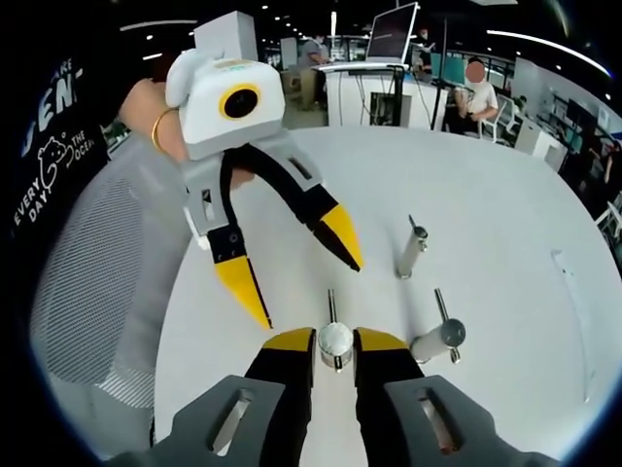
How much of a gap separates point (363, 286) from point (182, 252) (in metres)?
0.270

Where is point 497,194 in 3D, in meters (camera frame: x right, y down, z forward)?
(0.328, -0.082, 0.279)

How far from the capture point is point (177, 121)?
0.127 m

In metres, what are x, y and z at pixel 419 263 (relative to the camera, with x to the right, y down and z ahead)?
(0.103, 0.028, 0.203)

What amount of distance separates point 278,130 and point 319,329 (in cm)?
17.1

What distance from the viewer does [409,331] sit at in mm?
158

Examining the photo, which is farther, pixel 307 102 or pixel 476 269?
pixel 307 102

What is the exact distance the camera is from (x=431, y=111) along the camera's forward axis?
1.454 meters

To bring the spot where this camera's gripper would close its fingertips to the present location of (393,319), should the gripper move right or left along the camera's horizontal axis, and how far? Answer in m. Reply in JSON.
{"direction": "right", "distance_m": 0.059}

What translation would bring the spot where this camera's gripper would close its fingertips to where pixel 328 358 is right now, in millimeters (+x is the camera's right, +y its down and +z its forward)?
(-1, 5, -25)

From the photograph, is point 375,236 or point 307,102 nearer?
point 375,236

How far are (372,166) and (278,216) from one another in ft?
0.601

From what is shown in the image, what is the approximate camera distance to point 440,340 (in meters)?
0.096

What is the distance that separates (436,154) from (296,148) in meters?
0.356

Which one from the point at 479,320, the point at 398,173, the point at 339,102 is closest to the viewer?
the point at 479,320

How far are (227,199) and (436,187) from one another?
0.988ft

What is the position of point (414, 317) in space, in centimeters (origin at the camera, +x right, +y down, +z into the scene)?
(8.4, 7.4, 16.6)

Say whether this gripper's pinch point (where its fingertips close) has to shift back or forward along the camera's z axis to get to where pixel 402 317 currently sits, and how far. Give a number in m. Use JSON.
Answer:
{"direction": "forward", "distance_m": 0.042}

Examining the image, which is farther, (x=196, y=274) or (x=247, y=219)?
(x=247, y=219)

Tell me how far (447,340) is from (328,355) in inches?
2.75

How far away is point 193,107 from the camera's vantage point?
8.5 cm

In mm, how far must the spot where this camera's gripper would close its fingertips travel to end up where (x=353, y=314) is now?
54

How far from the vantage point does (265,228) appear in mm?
249

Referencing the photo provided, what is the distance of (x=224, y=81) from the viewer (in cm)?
8.2

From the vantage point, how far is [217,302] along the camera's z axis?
186 millimetres

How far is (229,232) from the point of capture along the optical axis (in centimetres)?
11.7

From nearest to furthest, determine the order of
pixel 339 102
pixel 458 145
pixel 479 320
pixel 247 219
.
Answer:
pixel 479 320, pixel 247 219, pixel 458 145, pixel 339 102
